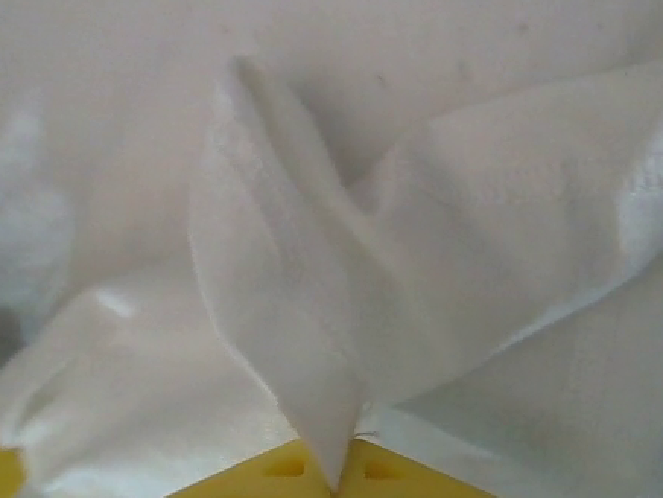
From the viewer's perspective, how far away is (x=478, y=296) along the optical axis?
4.81 inches

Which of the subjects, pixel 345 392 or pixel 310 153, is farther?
pixel 310 153

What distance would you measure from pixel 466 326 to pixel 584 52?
5.9cm

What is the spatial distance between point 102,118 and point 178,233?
0.04 m

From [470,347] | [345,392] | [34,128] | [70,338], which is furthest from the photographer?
[34,128]

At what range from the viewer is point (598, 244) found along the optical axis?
11.3cm

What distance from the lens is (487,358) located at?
126 millimetres

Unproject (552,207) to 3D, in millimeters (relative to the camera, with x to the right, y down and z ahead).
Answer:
(42, -8, 115)

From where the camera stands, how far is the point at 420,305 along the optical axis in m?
0.12

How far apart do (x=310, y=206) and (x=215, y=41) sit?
67 mm

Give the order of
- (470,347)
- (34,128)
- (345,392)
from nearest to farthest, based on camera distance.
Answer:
1. (345,392)
2. (470,347)
3. (34,128)

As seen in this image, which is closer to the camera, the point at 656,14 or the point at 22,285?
the point at 656,14

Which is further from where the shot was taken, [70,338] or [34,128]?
[34,128]

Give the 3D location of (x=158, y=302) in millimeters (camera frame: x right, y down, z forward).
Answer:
(-42, 13, 145)

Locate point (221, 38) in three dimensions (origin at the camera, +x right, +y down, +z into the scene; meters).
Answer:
(-0.029, -0.055, 0.157)

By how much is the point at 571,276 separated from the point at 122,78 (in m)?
0.14

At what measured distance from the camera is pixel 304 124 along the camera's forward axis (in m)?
0.13

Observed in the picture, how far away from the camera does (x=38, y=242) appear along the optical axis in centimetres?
20.2

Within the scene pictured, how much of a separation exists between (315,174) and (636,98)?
0.06 meters

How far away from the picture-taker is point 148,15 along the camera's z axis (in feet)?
0.55

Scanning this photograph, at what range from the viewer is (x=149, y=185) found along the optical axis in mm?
175

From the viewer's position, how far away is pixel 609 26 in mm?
115

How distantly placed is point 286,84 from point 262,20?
0.02 meters
